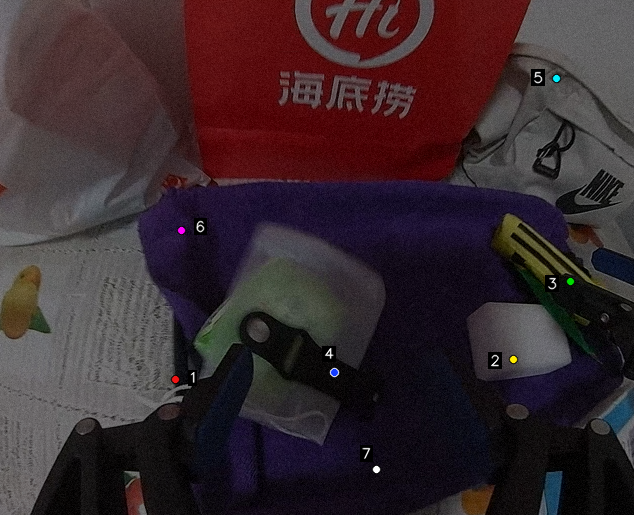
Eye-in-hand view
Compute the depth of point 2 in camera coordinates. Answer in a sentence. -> It's about 162 millimetres away.
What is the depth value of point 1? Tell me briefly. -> 137 millimetres, roughly.
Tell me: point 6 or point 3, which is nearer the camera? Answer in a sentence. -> Point 3 is the nearer one.
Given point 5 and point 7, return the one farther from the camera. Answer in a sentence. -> I think point 5.
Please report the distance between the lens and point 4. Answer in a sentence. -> It's roughly 163 millimetres from the lens.
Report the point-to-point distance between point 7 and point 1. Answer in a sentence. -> The distance is about 121 millimetres.
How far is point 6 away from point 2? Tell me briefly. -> 224 millimetres
